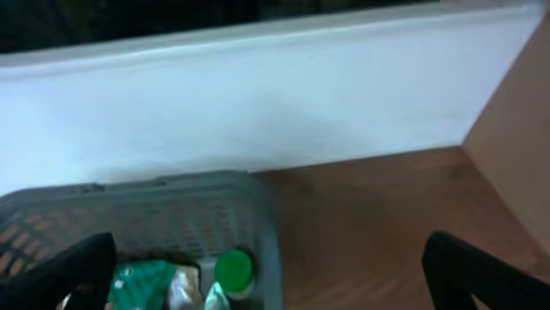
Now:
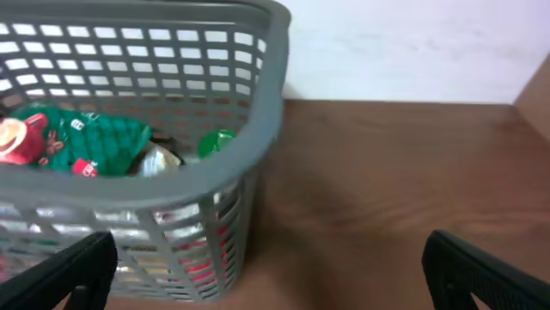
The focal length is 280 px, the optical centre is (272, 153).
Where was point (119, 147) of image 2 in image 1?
[153, 286]
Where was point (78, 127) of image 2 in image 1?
[120, 286]
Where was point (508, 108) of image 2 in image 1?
[457, 150]
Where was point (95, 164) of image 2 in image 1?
[139, 309]
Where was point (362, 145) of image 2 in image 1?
[341, 214]
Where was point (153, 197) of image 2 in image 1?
out of view
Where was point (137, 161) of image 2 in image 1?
[166, 288]
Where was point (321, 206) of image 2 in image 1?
[315, 284]
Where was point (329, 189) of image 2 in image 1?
[319, 266]
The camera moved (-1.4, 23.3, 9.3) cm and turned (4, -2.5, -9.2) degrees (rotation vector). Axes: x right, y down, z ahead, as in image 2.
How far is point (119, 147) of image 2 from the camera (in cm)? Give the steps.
Same point in image 1: (153, 286)
Lens distortion: small
With the camera's turn undone = (153, 286) rotated by (-4, 2.5, 9.2) degrees = (142, 287)
Disparity in y = 287 - 147 = 140 px
Pixels from centre = 287 - 153 = 134 px
Depth = (focal length × move down - pixels from centre × move ahead) / disparity = (280 × 23.3 - 134 × 9.3) / 140 = (6524 - 1246.2) / 140 = 5277.8 / 140 = 37.7 cm
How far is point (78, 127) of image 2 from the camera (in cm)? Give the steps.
Same point in image 1: (120, 286)
Lens distortion: small
With the camera's turn undone = (120, 286) rotated by (-4, 2.5, 9.2) degrees = (110, 281)
Disparity in y = 281 - 127 = 154 px
Pixels from centre = 281 - 153 = 128 px
Depth = (focal length × move down - pixels from centre × move ahead) / disparity = (280 × 23.3 - 128 × 9.3) / 154 = (6524 - 1190.4) / 154 = 5333.6 / 154 = 34.6 cm
